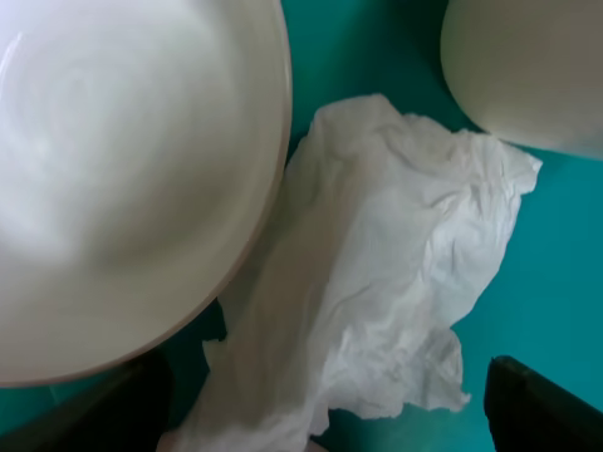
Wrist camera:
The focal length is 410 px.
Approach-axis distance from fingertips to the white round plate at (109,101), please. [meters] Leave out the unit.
0.053
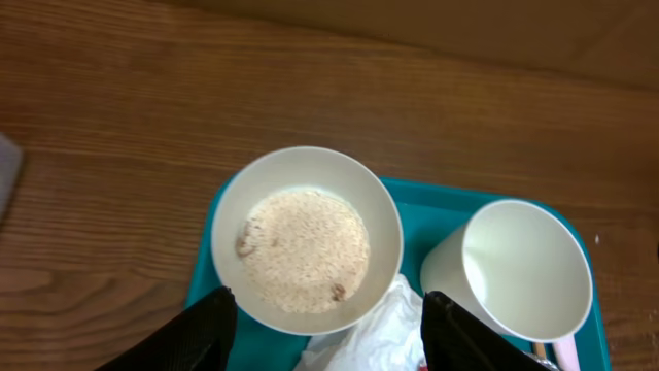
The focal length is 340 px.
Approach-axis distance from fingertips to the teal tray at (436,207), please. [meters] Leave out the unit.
0.176
